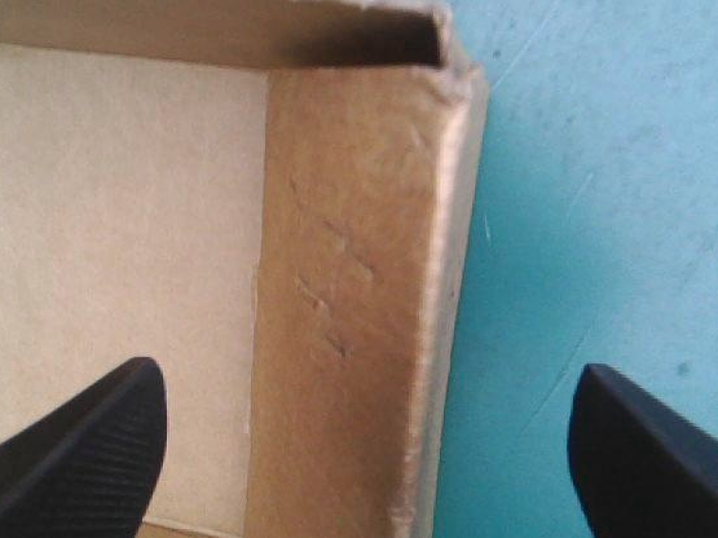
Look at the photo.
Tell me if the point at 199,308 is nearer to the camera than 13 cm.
No
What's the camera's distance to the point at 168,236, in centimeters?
Around 23.3 cm
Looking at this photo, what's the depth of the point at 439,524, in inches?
Around 9.3 in
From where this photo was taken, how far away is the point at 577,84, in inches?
Around 7.7 in
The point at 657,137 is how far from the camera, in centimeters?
Around 19.5 cm
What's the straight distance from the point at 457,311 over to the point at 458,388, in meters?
Around 0.028 m
